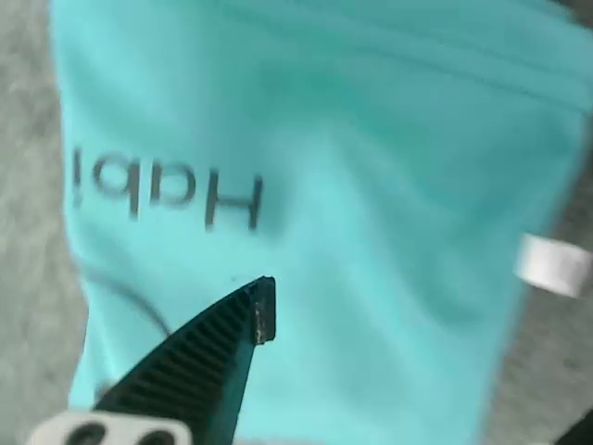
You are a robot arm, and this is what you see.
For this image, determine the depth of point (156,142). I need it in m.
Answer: Roughly 0.14 m.
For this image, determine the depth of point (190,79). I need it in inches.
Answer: Depth: 5 in.
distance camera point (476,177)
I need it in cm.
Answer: I'd say 14 cm.
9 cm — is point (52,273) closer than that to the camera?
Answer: nope
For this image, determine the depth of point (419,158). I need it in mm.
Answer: It's 143 mm away.
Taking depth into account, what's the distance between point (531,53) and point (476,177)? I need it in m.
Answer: About 0.04 m.
